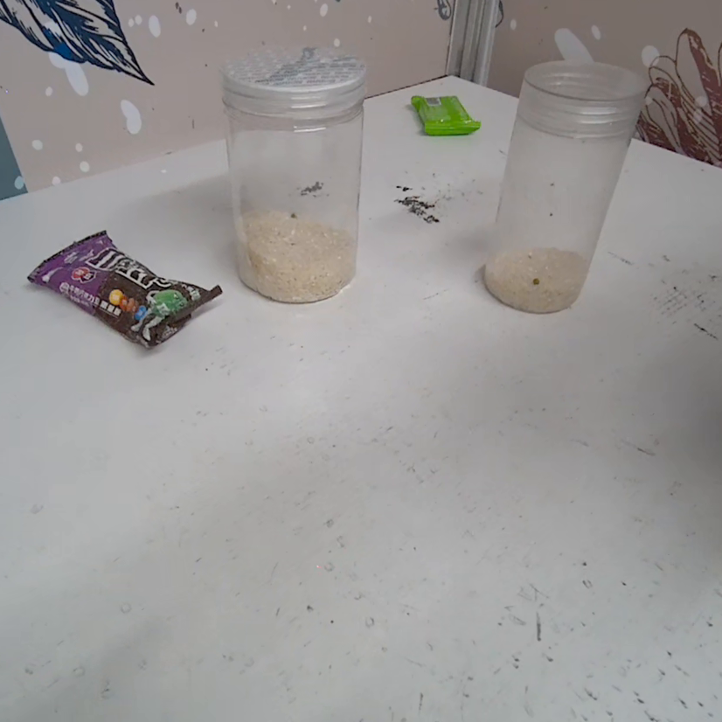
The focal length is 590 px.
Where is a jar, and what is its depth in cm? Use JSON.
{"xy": [289, 93], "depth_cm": 30.5}
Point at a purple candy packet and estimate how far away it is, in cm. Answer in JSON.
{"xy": [144, 303], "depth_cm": 34.8}
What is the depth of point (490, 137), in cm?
59.7
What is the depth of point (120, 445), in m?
0.30
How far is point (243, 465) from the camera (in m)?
0.29
